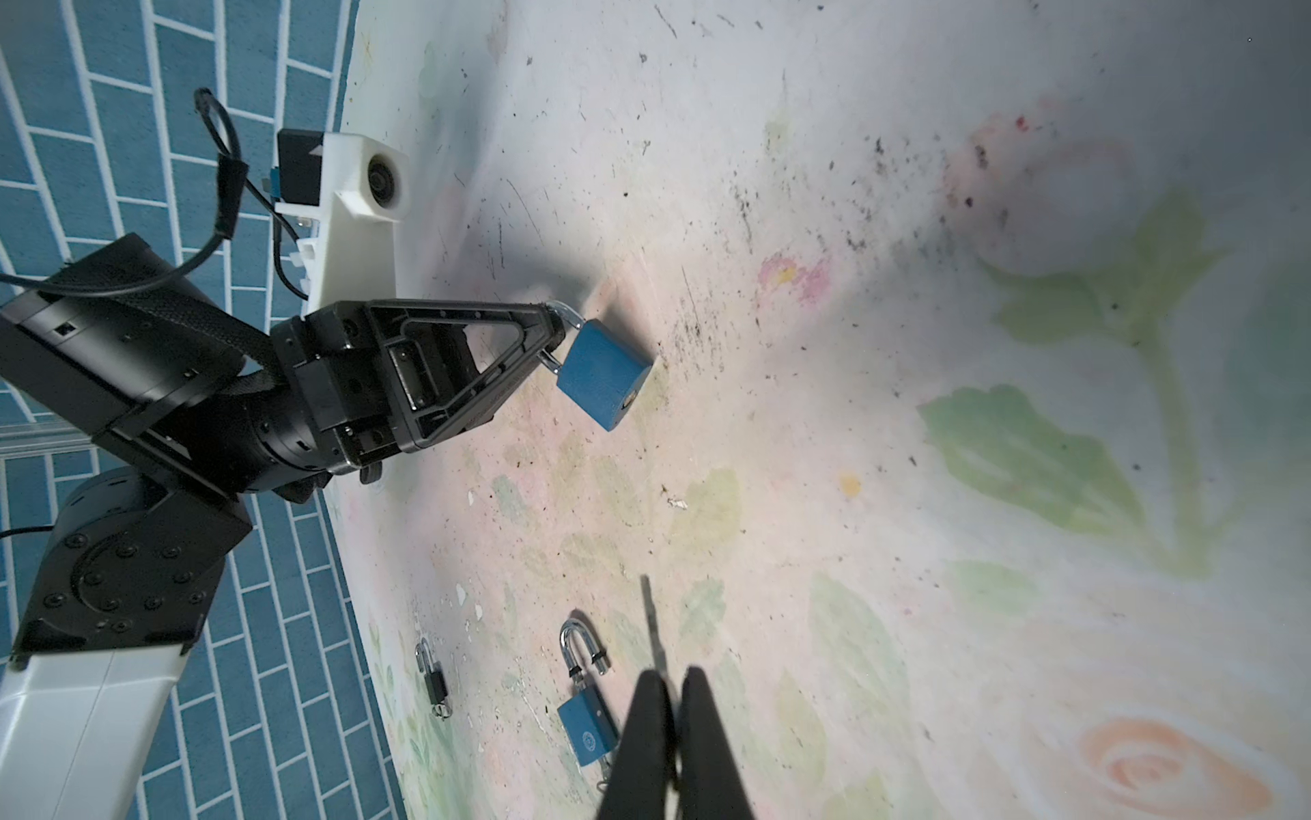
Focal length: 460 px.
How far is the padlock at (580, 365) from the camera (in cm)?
21.5
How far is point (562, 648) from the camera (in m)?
0.28
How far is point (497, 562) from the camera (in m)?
0.36
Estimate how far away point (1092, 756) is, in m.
0.12
